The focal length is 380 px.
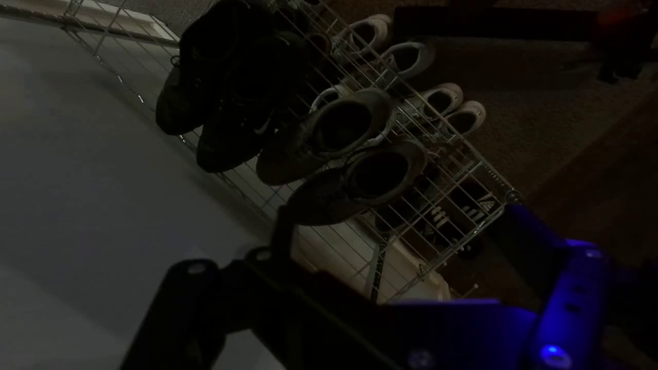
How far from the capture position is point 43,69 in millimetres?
344

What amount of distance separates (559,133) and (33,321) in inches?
52.43

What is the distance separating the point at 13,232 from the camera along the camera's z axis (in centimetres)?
22.9

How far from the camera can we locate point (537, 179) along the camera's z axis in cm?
122.7

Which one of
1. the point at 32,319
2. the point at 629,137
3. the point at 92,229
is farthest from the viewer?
the point at 629,137

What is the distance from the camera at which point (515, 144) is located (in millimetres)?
1215

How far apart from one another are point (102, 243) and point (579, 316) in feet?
0.923

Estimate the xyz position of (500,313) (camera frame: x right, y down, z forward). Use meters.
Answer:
(0.042, 0.031, 0.093)

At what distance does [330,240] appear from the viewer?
0.494 metres

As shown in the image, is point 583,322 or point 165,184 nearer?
point 583,322

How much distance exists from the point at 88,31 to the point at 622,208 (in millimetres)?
1442

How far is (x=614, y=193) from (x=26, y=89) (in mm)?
1444

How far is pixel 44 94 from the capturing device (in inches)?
12.73

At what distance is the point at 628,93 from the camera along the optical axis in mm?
1123

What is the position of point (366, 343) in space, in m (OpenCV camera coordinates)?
(0.007, 0.031, 0.074)

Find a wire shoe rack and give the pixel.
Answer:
[462, 236]

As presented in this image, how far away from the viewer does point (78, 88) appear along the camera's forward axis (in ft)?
1.184

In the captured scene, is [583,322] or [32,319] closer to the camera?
[583,322]
